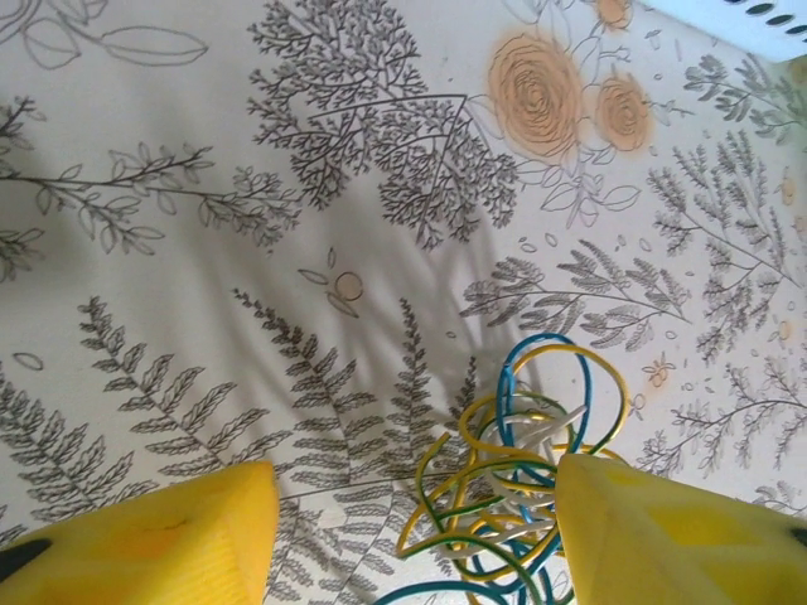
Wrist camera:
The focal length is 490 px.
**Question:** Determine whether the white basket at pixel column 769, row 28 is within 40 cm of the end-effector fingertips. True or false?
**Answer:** true

